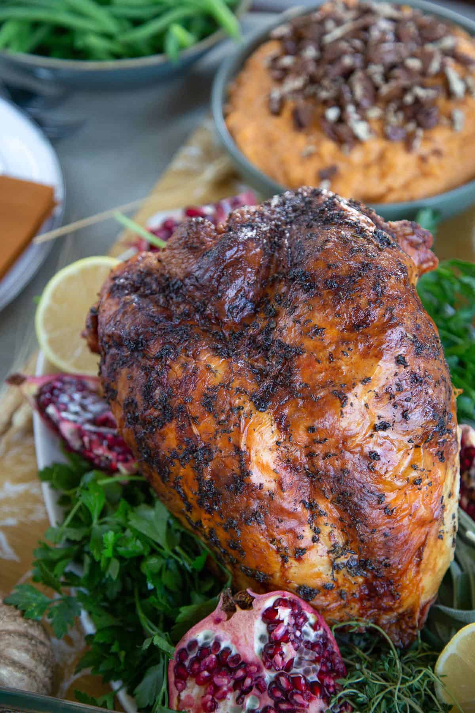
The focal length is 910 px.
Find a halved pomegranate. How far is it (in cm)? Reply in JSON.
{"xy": [78, 418], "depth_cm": 49.6}
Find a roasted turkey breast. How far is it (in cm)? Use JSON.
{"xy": [294, 401], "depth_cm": 39.6}
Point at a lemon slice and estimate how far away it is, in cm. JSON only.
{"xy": [71, 313], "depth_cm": 54.9}
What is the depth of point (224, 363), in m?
0.41
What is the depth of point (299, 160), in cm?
60.8
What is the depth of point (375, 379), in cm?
38.7
